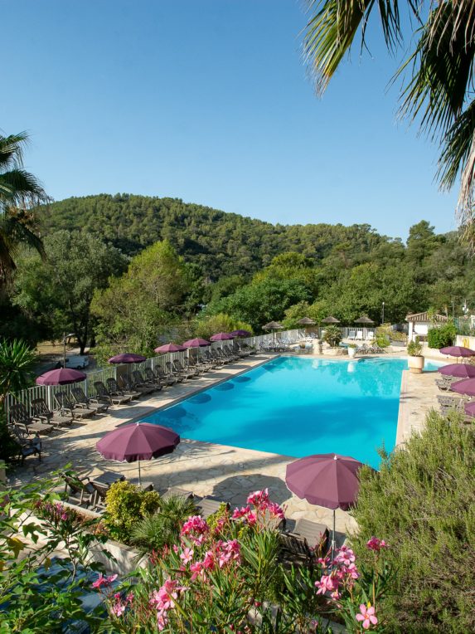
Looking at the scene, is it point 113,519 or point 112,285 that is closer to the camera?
point 113,519

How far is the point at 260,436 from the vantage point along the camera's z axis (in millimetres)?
11820

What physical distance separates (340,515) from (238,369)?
13092 millimetres

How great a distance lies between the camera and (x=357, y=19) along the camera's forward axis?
239cm

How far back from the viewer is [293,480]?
4.93 meters

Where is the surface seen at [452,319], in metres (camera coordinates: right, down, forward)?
(13.60, 0.18, 24.47)

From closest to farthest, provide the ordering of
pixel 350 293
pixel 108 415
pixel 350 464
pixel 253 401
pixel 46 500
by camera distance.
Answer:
1. pixel 46 500
2. pixel 350 464
3. pixel 108 415
4. pixel 253 401
5. pixel 350 293

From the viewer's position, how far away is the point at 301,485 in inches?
188

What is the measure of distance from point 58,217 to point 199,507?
141ft

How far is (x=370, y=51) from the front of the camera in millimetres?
2457

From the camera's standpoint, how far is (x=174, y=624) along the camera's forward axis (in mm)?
2115

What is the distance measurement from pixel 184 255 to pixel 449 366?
4738 cm

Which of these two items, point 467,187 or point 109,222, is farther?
point 109,222

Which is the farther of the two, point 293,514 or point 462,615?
point 293,514

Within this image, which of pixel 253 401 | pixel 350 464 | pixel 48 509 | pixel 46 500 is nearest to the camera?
pixel 46 500

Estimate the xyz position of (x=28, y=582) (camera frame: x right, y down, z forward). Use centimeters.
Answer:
(-103, 131, 191)

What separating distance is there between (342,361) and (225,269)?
1458 inches

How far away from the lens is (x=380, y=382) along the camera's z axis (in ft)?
59.5

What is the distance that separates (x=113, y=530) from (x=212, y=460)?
21.5 ft

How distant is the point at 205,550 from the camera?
8.60ft

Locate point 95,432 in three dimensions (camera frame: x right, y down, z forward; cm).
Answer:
(-369, 301, 1007)

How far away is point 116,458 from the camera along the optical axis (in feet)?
19.9

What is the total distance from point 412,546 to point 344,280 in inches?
1560
